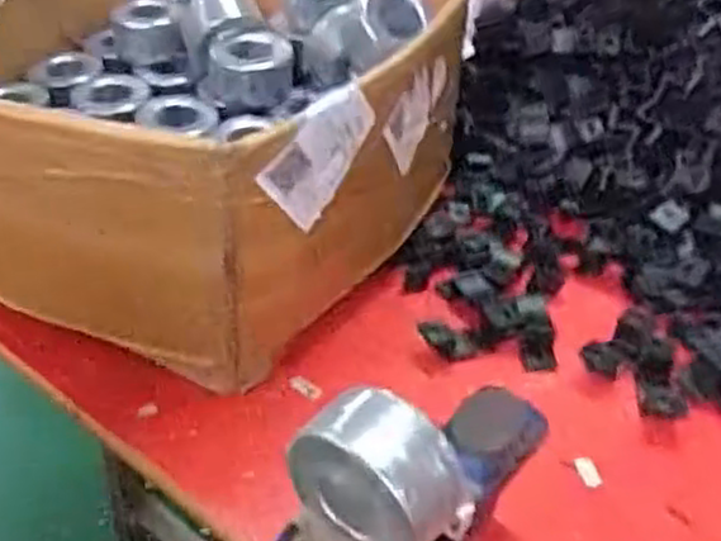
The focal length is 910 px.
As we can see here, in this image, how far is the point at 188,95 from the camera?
70.1cm

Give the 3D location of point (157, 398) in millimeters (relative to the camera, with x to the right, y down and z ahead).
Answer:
(-126, 79, 552)

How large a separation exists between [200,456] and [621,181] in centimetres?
36.7

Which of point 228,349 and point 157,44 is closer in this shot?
point 228,349

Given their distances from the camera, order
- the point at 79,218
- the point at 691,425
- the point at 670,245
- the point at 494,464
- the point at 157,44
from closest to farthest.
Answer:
the point at 494,464 < the point at 79,218 < the point at 691,425 < the point at 670,245 < the point at 157,44

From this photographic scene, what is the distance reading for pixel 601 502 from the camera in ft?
1.727

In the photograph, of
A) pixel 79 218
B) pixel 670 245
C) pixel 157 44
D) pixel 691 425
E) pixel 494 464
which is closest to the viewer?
pixel 494 464

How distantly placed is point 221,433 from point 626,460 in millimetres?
229

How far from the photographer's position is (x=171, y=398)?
551 mm

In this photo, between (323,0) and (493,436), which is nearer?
(493,436)

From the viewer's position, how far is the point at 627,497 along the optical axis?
1.737ft

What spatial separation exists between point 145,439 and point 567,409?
0.826ft

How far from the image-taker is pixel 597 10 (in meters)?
0.760

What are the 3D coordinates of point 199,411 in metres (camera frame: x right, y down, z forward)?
(-0.098, 0.084, 0.543)

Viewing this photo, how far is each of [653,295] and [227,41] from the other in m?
0.358

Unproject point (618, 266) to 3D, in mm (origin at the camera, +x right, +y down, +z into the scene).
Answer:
(173, -4, 660)

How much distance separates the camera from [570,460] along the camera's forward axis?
54.1 cm

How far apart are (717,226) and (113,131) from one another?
41.3 centimetres

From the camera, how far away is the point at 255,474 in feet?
1.685

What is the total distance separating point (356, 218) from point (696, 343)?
8.83 inches

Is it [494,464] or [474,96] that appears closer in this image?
[494,464]

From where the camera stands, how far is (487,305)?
615 mm

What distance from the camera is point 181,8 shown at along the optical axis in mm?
704
